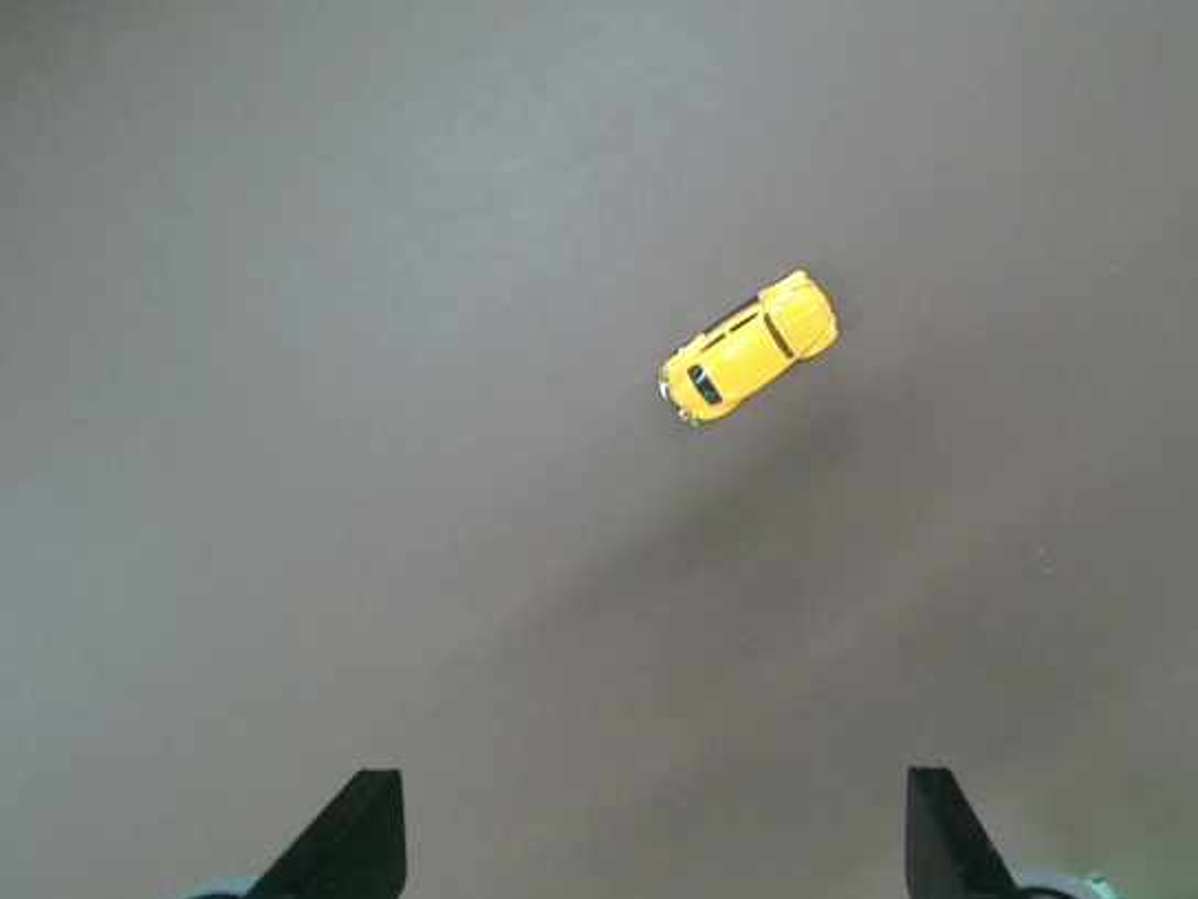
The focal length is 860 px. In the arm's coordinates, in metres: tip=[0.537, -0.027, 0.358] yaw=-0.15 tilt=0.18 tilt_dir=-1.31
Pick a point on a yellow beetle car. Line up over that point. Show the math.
Yellow beetle car: at (785, 327)
Going straight down, the gripper lands at: (648, 417)
Gap right in the image ~ 0.080 m
Gap up in the image ~ 0.054 m
Image right, in the arm's axes = (cos(yaw), sin(yaw)) = (cos(-0.15), sin(-0.15)) = (0.989, -0.149)
Image up, in the arm's axes = (-sin(yaw), cos(yaw)) = (0.149, 0.989)
Move = gap right * image right + gap up * image up = 0.080 * (0.989, -0.149) + 0.054 * (0.149, 0.989) = (0.087, 0.041) m
New position = tip + move = (0.537, -0.027) + (0.087, 0.041) = (0.624, 0.014) m
Distance to move = sqrt(0.087**2 + 0.041**2) = 0.096 m
Lined up to begin with (within 0.02 m)? 0.096 >= 0.02, so no
